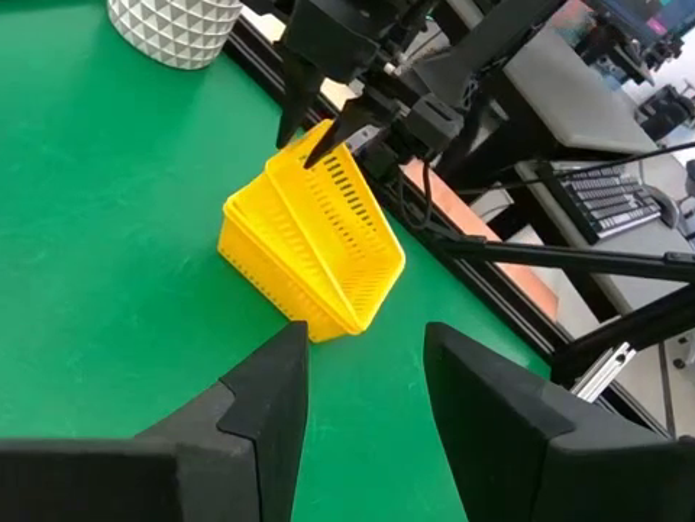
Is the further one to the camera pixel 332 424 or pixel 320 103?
pixel 320 103

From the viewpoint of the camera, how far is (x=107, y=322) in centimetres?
33.0

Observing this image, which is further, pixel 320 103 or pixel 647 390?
pixel 647 390

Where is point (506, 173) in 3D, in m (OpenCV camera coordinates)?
(0.287, -0.159, 0.867)

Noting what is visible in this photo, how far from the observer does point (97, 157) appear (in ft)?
1.31

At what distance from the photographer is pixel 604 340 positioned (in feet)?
1.99

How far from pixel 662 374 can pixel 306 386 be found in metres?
3.78

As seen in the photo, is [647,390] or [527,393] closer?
[527,393]

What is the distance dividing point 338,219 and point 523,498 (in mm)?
415

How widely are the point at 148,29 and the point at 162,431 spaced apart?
53.7cm

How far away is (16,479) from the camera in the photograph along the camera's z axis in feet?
0.11

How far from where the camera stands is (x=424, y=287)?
578 millimetres

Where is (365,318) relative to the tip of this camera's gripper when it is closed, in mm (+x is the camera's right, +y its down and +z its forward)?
(10, 28, 285)

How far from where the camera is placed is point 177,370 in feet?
1.12

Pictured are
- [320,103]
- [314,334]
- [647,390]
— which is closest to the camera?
[314,334]

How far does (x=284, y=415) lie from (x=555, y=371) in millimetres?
649

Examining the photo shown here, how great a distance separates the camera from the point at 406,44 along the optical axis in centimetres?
33.1

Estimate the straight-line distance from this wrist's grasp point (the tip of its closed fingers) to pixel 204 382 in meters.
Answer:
0.28

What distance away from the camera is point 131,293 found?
1.157 ft

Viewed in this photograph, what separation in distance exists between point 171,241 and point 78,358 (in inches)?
5.07

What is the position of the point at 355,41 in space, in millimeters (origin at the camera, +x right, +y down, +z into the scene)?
(4, -128, 274)

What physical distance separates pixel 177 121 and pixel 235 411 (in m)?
0.48

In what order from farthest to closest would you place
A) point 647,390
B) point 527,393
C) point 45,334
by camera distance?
point 647,390, point 45,334, point 527,393

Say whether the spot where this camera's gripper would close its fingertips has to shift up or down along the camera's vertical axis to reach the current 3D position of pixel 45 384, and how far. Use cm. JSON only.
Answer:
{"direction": "down", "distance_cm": 5.9}

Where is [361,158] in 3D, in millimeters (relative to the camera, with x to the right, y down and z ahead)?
(17, -133, 617)

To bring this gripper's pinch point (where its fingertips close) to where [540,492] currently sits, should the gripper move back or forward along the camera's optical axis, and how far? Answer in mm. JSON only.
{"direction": "back", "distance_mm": 50}

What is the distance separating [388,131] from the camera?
1.946ft
